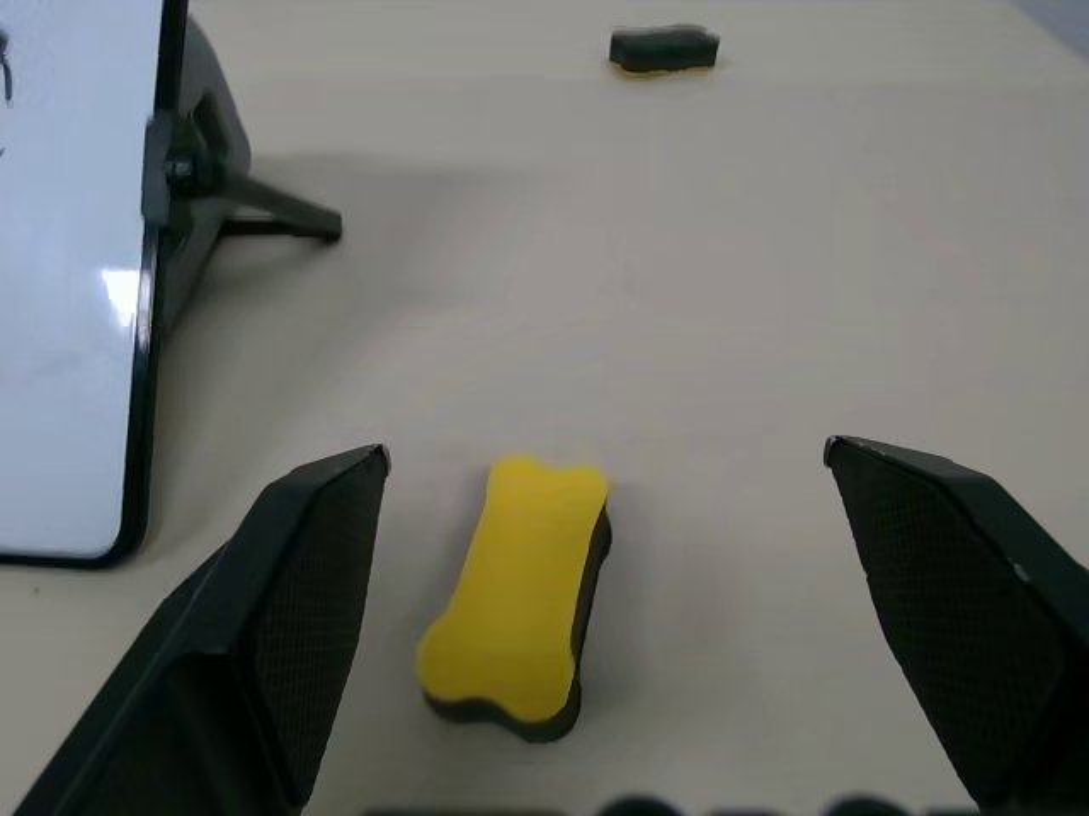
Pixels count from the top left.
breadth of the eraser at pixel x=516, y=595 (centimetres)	3.1
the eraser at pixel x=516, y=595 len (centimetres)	6.2
